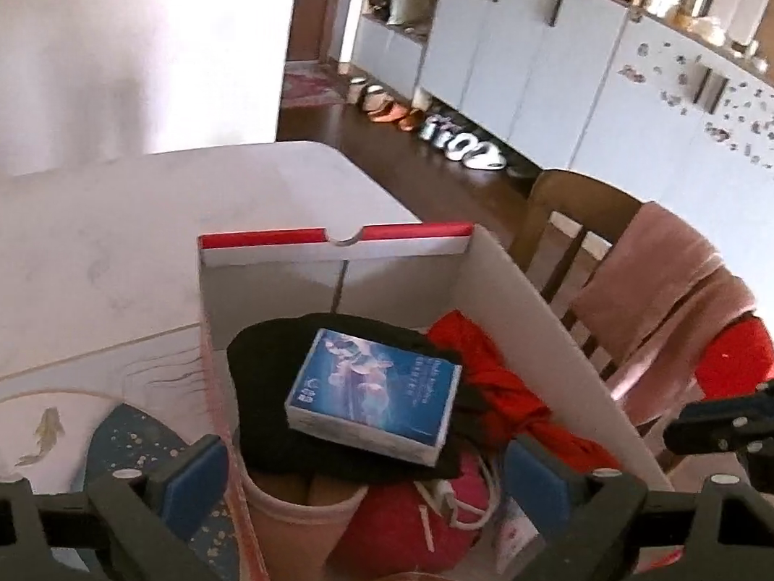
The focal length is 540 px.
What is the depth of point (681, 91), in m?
1.538
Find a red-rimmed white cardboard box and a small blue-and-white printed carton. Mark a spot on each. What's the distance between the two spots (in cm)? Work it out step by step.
Red-rimmed white cardboard box: at (555, 339), depth ≈ 33.2 cm
Small blue-and-white printed carton: at (374, 399), depth ≈ 25.7 cm
Offset across the image ≈ 11.9 cm
Depth offset = 33.2 - 25.7 = 7.5 cm
Straight-line distance = √(offset across the image² + depth offset²) = √(11.9² + 7.5²) = 14.1 cm
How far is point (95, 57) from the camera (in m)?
1.022
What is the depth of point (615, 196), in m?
0.720
